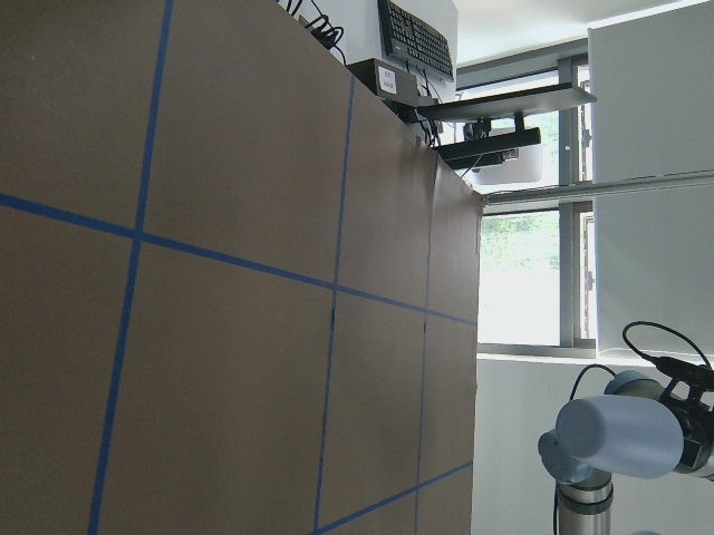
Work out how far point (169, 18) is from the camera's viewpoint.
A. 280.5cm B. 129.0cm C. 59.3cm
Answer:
C
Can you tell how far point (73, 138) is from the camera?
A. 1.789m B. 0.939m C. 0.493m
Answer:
C
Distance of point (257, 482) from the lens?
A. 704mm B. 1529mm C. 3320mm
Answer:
A
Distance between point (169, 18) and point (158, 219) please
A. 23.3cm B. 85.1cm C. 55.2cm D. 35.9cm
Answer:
A
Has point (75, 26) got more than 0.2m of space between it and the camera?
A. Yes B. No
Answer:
A
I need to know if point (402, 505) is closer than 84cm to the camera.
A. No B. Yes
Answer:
A
